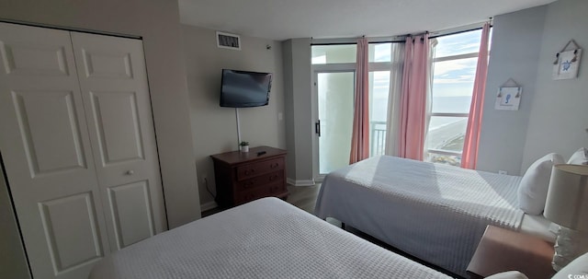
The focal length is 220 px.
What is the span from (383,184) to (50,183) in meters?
2.58

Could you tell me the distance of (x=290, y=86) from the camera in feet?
11.8

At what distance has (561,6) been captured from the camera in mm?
2162

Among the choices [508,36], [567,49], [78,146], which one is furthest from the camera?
[508,36]

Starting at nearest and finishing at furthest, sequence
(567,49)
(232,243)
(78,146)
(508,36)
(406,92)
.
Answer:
1. (232,243)
2. (78,146)
3. (567,49)
4. (508,36)
5. (406,92)

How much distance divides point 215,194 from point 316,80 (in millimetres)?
2360

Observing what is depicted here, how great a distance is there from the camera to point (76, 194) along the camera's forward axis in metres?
1.64

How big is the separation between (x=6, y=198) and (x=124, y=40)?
1.30 m

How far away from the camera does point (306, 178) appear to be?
12.4 ft

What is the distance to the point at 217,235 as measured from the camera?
1264 millimetres

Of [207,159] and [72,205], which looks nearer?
[72,205]

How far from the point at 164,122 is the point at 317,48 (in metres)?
2.60

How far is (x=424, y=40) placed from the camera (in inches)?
128

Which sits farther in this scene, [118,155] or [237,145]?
[237,145]

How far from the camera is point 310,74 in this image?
3.53 meters

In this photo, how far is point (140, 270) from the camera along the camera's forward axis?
101cm

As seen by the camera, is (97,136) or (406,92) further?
(406,92)

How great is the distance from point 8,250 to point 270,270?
5.95 ft

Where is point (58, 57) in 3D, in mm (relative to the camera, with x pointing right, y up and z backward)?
(-1608, 558, -1501)

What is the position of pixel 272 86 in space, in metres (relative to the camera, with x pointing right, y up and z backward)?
(-0.35, 0.86, -3.57)

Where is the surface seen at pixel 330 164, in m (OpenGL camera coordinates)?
(0.68, -0.46, -4.11)

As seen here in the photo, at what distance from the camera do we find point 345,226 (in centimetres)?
249

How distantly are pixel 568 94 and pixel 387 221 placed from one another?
7.19 ft
